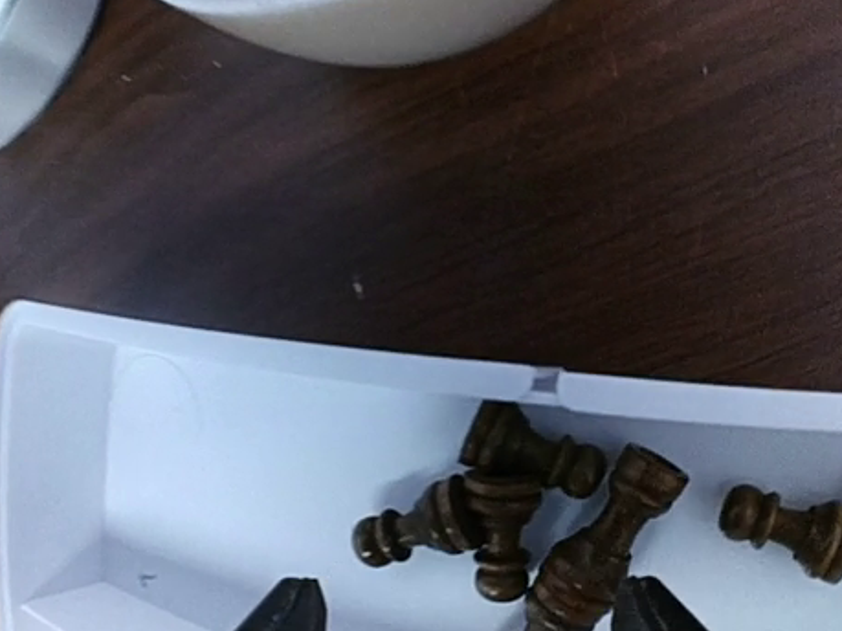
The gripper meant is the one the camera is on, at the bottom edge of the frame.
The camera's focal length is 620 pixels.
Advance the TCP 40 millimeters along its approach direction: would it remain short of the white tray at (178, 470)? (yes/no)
yes

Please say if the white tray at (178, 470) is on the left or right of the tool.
left

